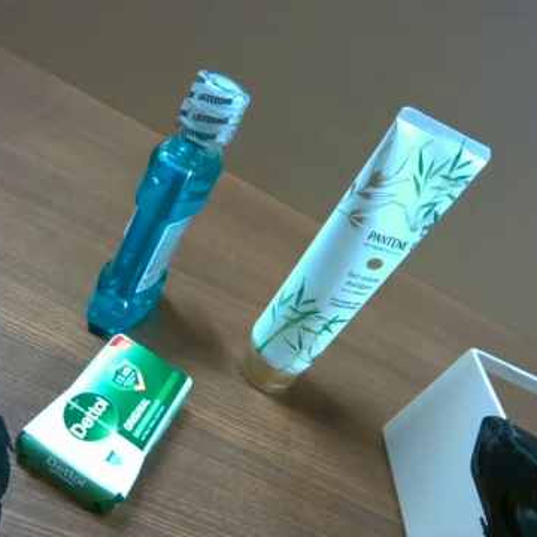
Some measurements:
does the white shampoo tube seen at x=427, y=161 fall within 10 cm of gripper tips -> No
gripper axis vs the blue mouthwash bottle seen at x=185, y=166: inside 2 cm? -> No
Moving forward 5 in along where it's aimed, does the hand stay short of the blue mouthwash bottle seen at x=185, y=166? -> Yes
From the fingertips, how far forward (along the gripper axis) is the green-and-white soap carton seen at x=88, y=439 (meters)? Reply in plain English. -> In the pointing direction, the distance still to close between the jaws and the green-and-white soap carton seen at x=88, y=439 is 0.101 m.
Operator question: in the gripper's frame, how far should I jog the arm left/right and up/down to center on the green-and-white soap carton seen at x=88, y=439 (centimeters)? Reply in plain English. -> Aligning the claw with the green-and-white soap carton seen at x=88, y=439 in the gripper frame takes 7.3 cm left and 10.3 cm down.
